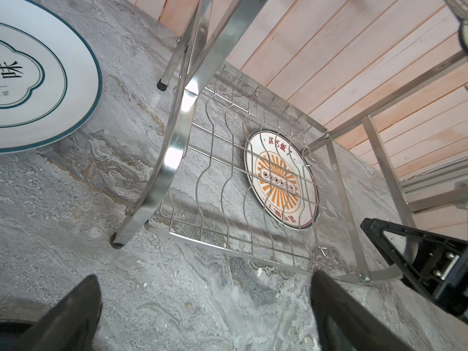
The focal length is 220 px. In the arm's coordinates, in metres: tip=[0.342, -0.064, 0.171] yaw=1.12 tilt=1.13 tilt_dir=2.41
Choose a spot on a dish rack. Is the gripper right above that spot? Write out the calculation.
Dish rack: pixel (199, 205)
Where the gripper would land: (115, 304)
Gap right in the picture ≈ 0.087 m
Gap up in the picture ≈ 0.107 m
Picture right, in the arm's axes = (cos(yaw), sin(yaw)) = (cos(1.12), sin(1.12)) = (0.436, 0.900)
Picture up, in the arm's axes = (-sin(yaw), cos(yaw)) = (-0.900, 0.436)
Move = gap right * picture right + gap up * picture up = 0.087 * (0.436, 0.900) + 0.107 * (-0.900, 0.436) = (-0.058, 0.125) m
Target = tip + move = (0.342, -0.064) + (-0.058, 0.125) = (0.284, 0.061) m
Length of the move = sqrt((-0.058)^2 + 0.125^2) = 0.138 m
Lined up (within 0.02 m)? 0.138 >= 0.02, so no
